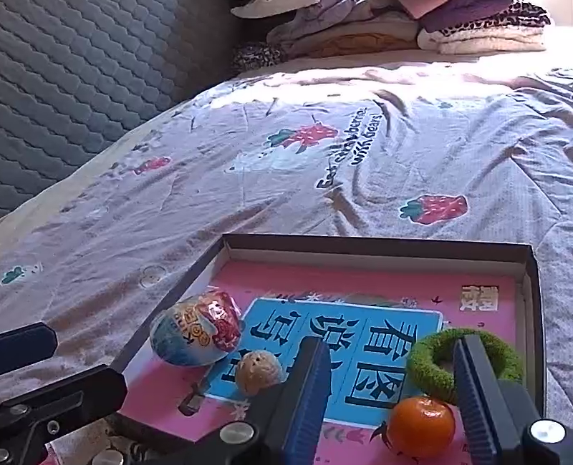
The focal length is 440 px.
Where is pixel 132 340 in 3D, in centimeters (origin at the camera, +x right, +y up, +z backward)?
(-13.1, -8.7, -34.4)

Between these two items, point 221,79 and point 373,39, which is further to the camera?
point 221,79

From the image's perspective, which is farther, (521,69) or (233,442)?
(521,69)

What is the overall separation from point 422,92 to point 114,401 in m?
0.75

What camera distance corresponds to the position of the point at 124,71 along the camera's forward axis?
1031mm

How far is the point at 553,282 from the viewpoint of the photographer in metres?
0.32

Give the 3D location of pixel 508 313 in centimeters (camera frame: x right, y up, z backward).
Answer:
(16.8, -6.4, -30.3)

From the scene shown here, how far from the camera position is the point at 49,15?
81.9cm

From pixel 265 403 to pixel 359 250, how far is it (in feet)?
1.02

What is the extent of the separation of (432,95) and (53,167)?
79.1cm

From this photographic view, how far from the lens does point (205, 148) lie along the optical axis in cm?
75.3

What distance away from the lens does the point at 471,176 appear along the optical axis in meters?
0.49

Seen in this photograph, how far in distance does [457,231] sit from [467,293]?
0.335 feet

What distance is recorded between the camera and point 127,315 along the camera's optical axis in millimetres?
420

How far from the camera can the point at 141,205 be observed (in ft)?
2.05

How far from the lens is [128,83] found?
1.05m

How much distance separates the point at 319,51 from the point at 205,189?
0.86 metres

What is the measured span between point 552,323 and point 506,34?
1041mm

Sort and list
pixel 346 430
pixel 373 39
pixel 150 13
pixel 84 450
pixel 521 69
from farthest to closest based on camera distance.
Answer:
pixel 373 39 > pixel 150 13 > pixel 521 69 > pixel 84 450 > pixel 346 430

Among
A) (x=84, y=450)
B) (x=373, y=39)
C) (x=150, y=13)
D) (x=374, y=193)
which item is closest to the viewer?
(x=84, y=450)

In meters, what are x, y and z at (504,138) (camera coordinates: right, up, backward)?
(0.298, 0.134, -0.547)

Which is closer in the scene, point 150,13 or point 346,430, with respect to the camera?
point 346,430

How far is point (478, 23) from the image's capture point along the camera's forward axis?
103.9 cm
